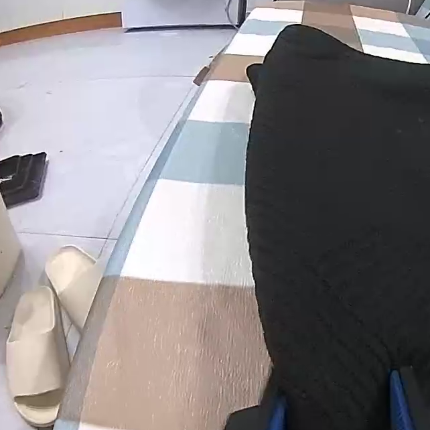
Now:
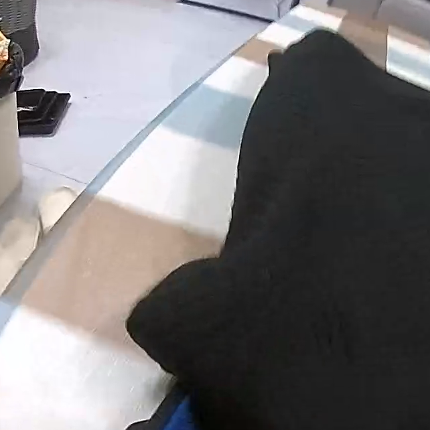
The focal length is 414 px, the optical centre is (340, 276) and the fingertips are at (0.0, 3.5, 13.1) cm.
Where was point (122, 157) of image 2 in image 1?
[133, 224]
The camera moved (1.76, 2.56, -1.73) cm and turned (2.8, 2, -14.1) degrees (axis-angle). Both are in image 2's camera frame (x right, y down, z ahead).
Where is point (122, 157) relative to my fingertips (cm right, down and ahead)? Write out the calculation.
Same point in image 1: (133, 224)
Lens distortion: too large to triangulate
Depth by eye ≈ 19.6 cm
Right of the camera ≈ -11.8 cm
Down from the camera ≈ -6.5 cm
From the fingertips = (right, down, depth) - fingertips = (-11.8, -6.5, 19.6) - (0.0, 3.5, 13.1) = (-11.8, -10.0, 6.5) cm
Between the fingers? no
